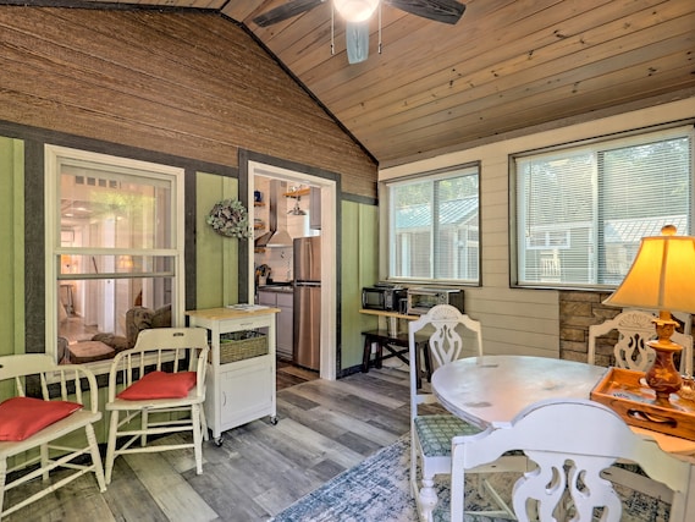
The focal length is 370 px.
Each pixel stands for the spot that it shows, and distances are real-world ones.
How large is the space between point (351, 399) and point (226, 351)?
1.38m

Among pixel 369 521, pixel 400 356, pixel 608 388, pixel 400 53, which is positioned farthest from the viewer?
pixel 400 356

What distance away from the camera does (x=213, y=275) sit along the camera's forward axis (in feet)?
10.5

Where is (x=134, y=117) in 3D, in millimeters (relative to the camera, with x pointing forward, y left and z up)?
(2726, 1551, 1044)

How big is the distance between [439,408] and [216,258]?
2.37 metres

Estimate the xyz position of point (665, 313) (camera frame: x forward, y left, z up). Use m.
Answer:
(1.46, -1.25, -0.21)

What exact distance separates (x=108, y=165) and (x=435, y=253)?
3.24 m

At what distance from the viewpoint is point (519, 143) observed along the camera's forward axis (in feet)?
11.6

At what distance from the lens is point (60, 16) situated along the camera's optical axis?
2411 mm

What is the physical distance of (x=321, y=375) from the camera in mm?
4256

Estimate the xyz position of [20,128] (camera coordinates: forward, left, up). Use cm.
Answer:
(226, 198, 80)

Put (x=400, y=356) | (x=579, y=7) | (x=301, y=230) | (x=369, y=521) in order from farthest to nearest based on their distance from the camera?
(x=301, y=230) → (x=400, y=356) → (x=579, y=7) → (x=369, y=521)

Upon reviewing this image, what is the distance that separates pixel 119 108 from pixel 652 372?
134 inches

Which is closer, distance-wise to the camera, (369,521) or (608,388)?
(608,388)

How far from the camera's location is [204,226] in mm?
3125

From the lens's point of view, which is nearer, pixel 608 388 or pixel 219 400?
pixel 608 388

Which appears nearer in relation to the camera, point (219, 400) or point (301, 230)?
point (219, 400)

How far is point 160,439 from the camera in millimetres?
2824

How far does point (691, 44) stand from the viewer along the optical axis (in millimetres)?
2431

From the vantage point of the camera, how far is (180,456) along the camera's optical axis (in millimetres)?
2555

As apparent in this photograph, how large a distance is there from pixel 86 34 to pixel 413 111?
8.97 feet

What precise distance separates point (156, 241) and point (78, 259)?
1.74 ft

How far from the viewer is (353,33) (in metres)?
2.28
